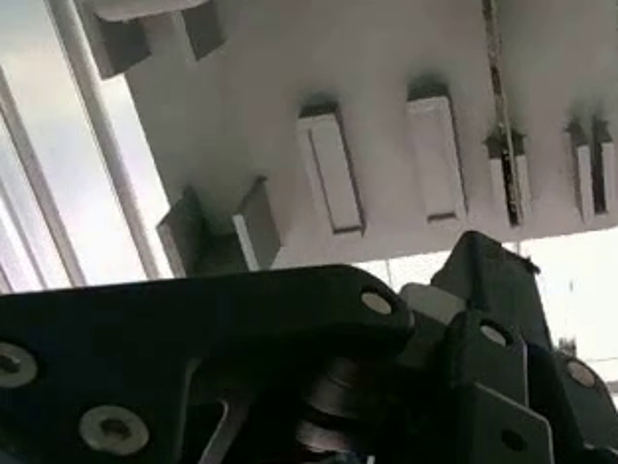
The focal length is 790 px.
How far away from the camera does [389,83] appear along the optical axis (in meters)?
0.33

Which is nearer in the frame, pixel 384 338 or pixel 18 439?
pixel 18 439

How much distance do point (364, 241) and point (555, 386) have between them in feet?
0.81

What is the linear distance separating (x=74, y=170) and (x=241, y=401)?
0.995 ft

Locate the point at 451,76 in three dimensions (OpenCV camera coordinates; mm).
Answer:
(59, -64, 328)

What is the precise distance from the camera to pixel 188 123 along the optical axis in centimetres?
35.8

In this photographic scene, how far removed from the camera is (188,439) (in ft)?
0.33

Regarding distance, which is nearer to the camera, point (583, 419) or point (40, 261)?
point (583, 419)

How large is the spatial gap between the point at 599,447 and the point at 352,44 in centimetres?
25.1

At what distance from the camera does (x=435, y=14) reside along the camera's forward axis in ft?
1.05

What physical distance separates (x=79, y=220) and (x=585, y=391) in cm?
31.7

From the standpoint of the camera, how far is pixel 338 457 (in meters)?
0.11

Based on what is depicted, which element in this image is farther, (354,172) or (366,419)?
(354,172)

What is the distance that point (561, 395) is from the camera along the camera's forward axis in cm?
11.7

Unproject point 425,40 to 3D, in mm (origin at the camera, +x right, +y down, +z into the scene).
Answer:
(48, -78, 325)

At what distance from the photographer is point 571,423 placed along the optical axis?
0.11 metres

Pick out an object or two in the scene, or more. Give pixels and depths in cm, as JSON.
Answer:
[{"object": "narrow strip", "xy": [496, 30], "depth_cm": 31.5}]

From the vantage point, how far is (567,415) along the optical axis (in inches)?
4.41
